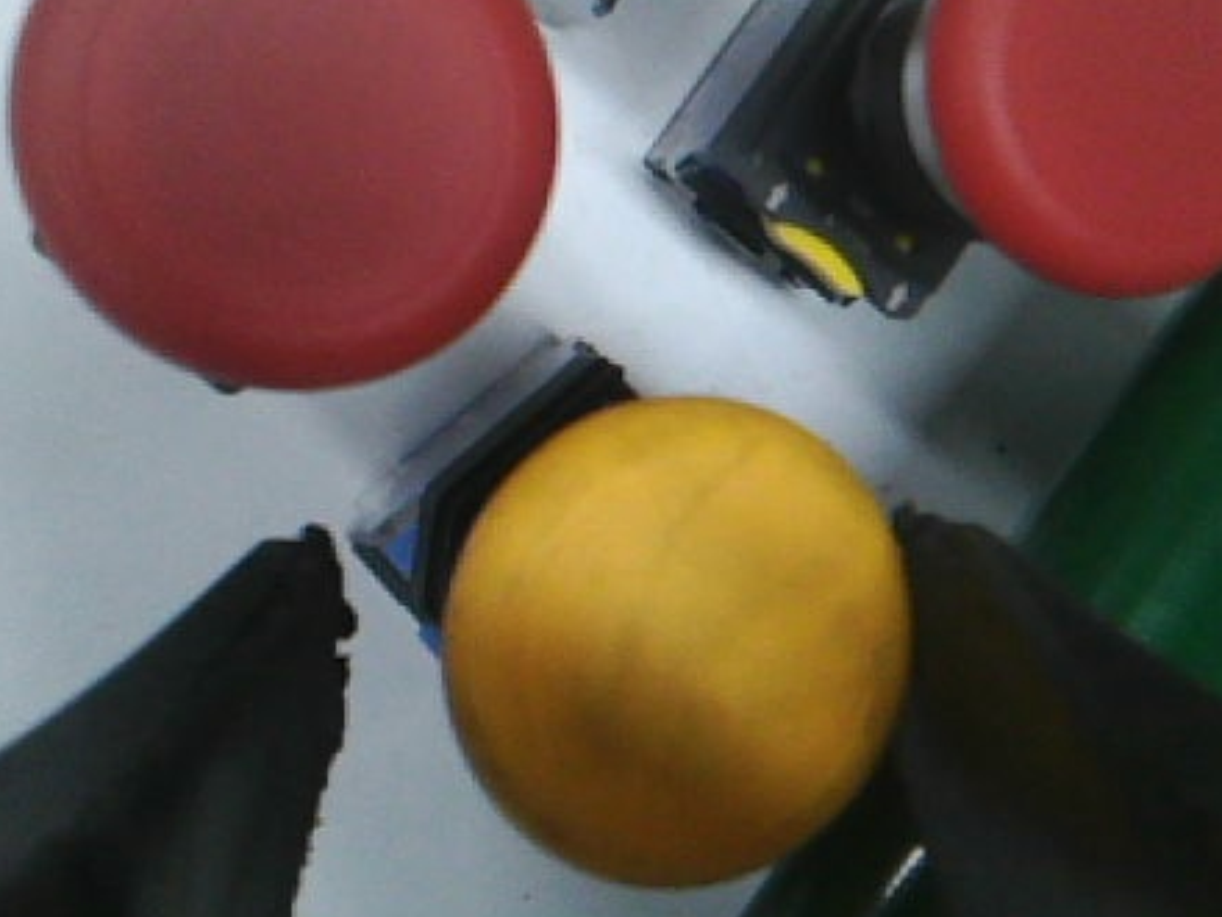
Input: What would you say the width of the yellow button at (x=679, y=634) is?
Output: 0.038m
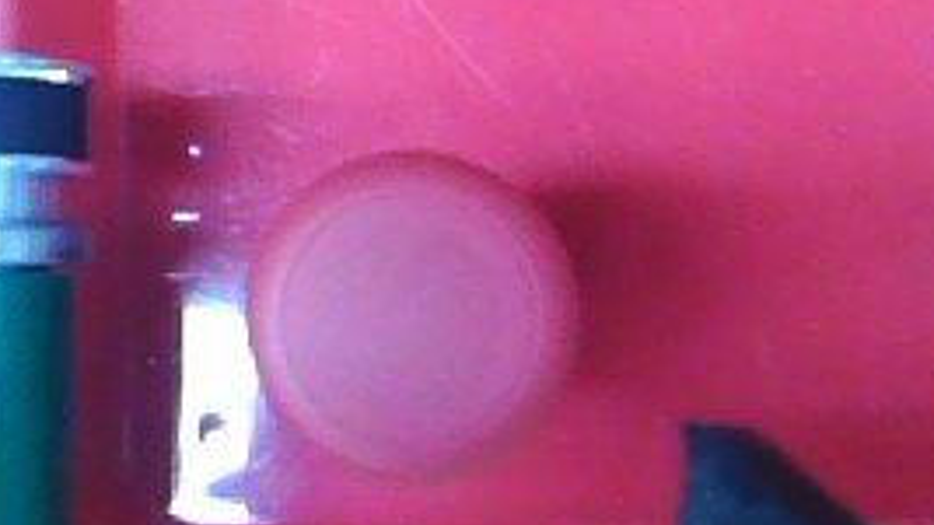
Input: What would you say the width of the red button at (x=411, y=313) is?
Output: 0.036m
